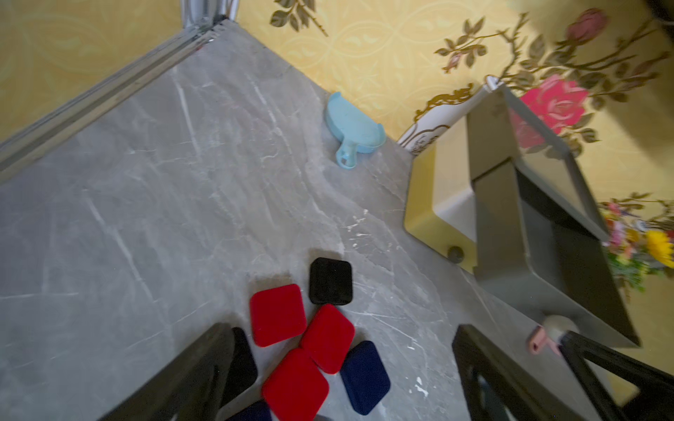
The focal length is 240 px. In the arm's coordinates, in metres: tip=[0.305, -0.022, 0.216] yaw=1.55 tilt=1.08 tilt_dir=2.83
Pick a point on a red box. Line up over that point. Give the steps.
Red box: pixel (277, 313)
Going straight down, the gripper lands at: (249, 346)
Error right in the picture ~ 0.024 m
Error up in the picture ~ 0.031 m
Picture right, in the arm's axes = (cos(yaw), sin(yaw)) = (cos(1.55), sin(1.55)) = (0.021, 1.000)
Picture up, in the arm's axes = (-sin(yaw), cos(yaw)) = (-1.000, 0.021)
Move = error right * picture right + error up * picture up = 0.024 * (0.021, 1.000) + 0.031 * (-1.000, 0.021) = (-0.030, 0.025) m
New position = tip + move = (0.305, -0.022) + (-0.030, 0.025) = (0.275, 0.003) m
Distance to move = sqrt((-0.030)**2 + 0.025**2) = 0.039 m
Lined up before moving (within 0.02 m)? 0.039 >= 0.02, so no
